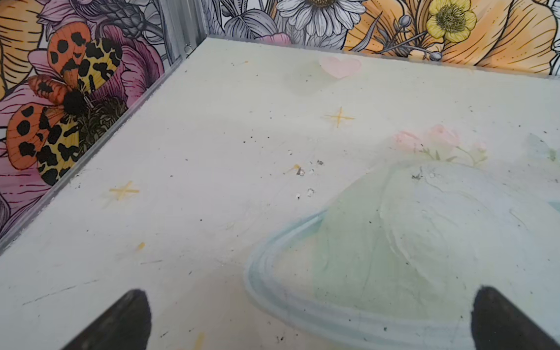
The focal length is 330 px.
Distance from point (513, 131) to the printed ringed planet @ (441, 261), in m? 0.167 meters.
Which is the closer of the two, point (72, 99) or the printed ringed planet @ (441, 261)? The printed ringed planet @ (441, 261).
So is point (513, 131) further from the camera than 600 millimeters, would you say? No.
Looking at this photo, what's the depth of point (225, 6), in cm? 45.7 centimeters.
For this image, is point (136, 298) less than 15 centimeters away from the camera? Yes.
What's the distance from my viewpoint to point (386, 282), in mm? 217 millimeters.
